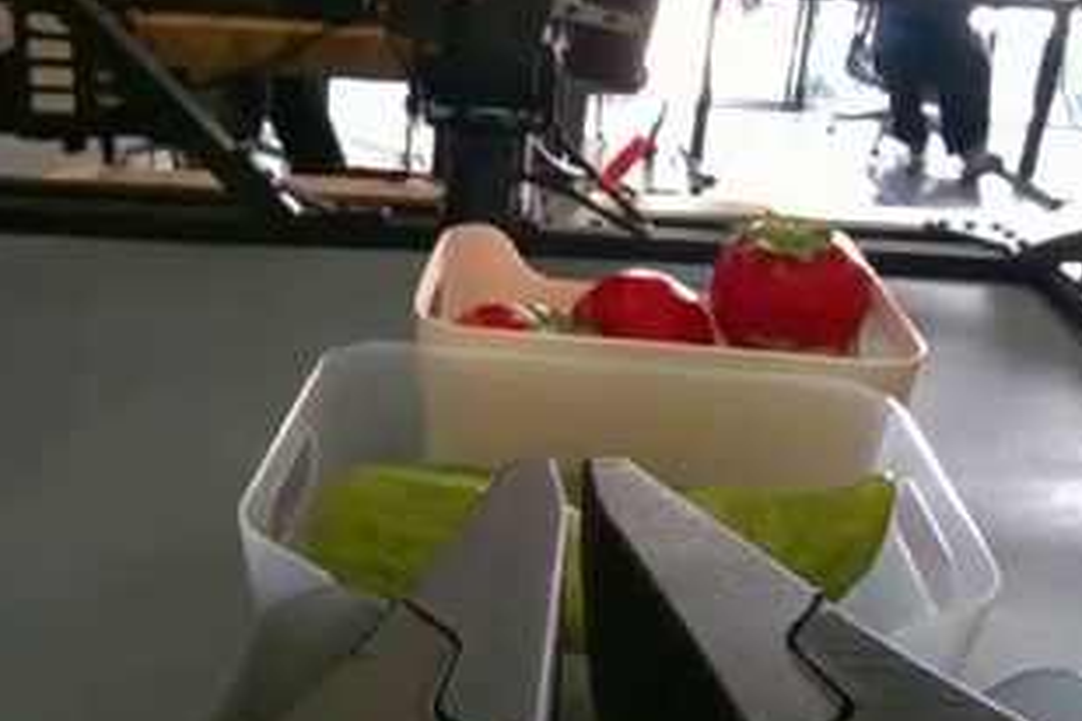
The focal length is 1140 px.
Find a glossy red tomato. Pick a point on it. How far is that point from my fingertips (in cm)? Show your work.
Where the fingertips would meet: at (595, 529), depth ≈ 10.9 cm
Glossy red tomato: at (789, 292), depth ≈ 48.9 cm
Ahead = object depth - fingertip depth = 48.9 - 10.9 = 38.0 cm
Right of the fingertips ≈ 12.0 cm
Down from the fingertips ≈ -3.7 cm
Straight-line distance = √(ahead² + right² + down²) = √(38.0² + 12.0² + (-3.7)²) = 40.0 cm
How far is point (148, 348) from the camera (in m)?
0.595
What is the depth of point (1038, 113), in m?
4.260
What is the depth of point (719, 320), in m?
0.512
